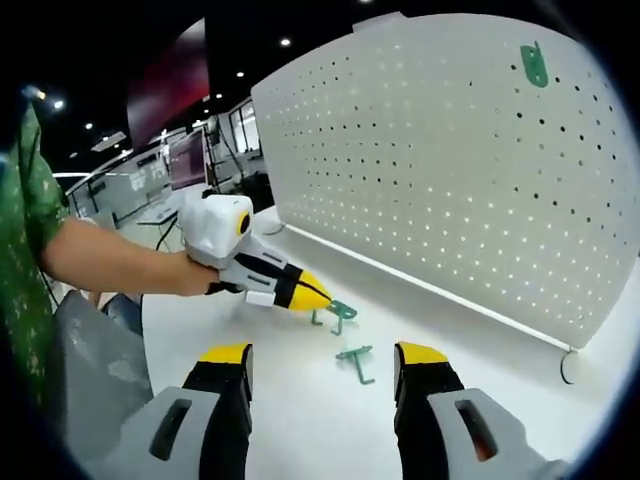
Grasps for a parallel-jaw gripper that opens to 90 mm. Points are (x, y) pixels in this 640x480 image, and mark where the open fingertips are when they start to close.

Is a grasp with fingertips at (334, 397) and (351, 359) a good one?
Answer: No

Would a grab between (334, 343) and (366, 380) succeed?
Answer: Yes

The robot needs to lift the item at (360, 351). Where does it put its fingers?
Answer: [[356, 374], [357, 344]]

